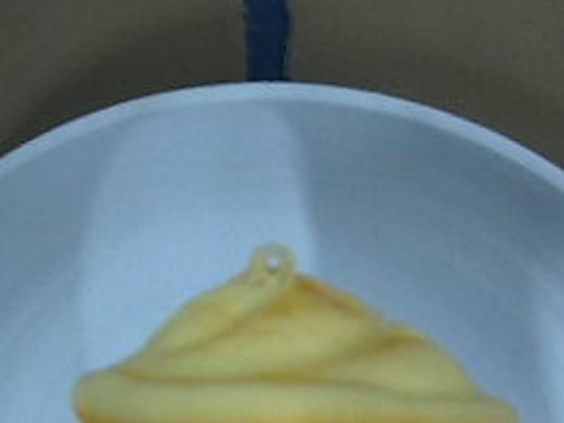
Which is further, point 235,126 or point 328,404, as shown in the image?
point 235,126

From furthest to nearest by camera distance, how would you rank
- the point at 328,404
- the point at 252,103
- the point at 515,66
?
the point at 515,66 > the point at 252,103 > the point at 328,404

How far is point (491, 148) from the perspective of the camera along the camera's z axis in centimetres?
19.9

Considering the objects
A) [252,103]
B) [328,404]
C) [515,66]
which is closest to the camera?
[328,404]

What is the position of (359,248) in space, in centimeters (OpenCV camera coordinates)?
(1.6, 0.8, 21.4)

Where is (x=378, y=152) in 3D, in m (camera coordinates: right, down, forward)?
(0.019, -0.011, 0.201)

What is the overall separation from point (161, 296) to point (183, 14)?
5.9 cm

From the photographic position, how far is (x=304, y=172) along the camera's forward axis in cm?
20.6

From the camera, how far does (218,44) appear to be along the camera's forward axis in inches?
8.37

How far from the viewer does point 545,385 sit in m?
0.217

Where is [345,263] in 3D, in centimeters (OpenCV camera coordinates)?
(1.3, 1.1, 21.5)

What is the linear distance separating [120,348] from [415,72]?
85 millimetres

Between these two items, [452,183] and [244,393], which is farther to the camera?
[452,183]

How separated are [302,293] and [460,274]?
8.5cm

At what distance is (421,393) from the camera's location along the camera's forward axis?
129 mm

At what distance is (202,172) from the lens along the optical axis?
205mm

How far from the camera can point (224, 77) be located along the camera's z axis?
0.214m

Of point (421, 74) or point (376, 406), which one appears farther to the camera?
point (421, 74)

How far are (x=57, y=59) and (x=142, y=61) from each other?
1.8 centimetres

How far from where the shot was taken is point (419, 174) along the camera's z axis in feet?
0.668

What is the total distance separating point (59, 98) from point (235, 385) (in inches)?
4.37

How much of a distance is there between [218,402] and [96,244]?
0.097 meters

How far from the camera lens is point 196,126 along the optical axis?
0.639ft
